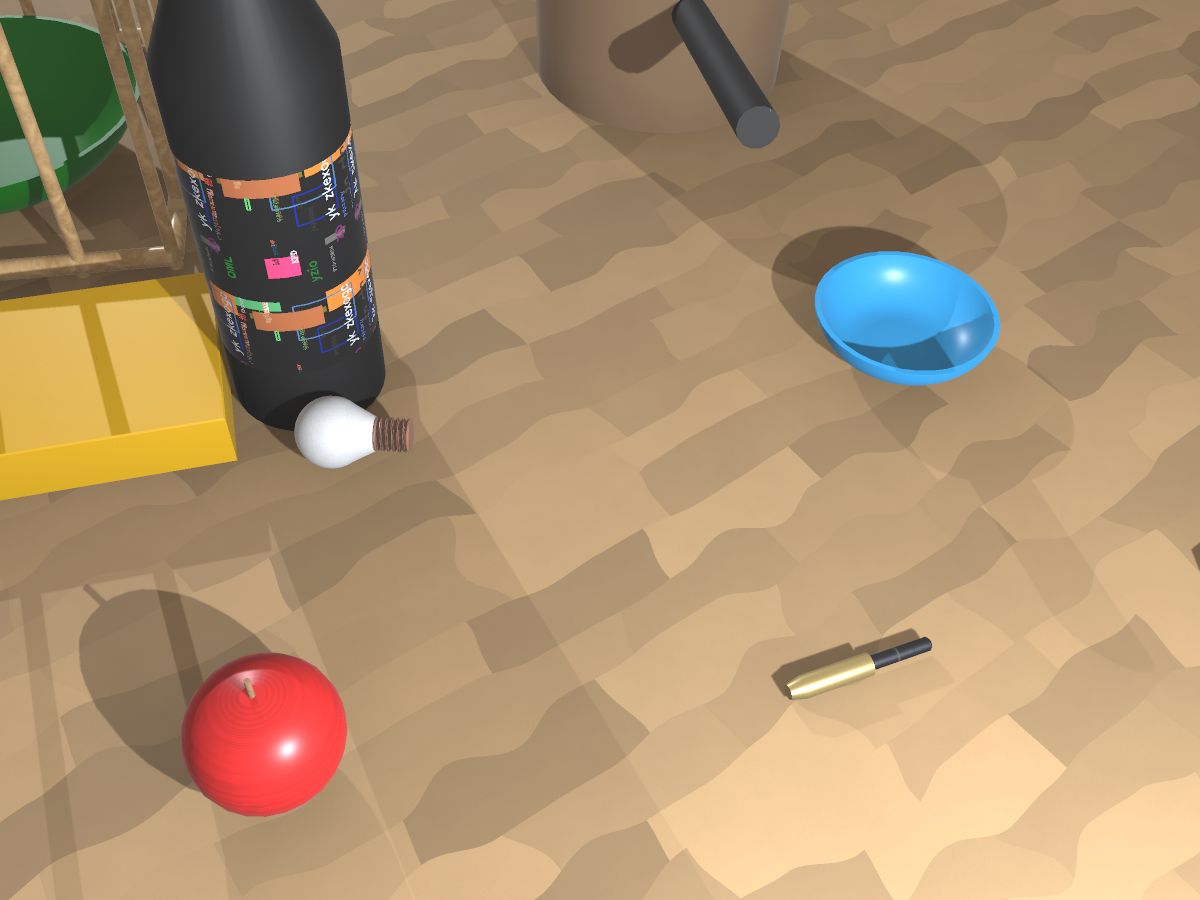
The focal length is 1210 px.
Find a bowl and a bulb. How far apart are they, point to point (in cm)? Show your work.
Bowl: pixel (906, 317), depth ≈ 66.7 cm
Bulb: pixel (347, 432), depth ≈ 56.5 cm
Difference across the image ≈ 29.3 cm
Depth difference = 66.7 − 56.5 = 10.2 cm
Distance = √(difference across the image² + depth difference²) = √(29.3² + 10.2²) = 31.0 cm
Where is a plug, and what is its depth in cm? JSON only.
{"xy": [851, 670], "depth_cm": 51.0}
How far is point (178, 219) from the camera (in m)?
0.689
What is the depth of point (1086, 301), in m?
0.687
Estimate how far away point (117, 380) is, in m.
0.579
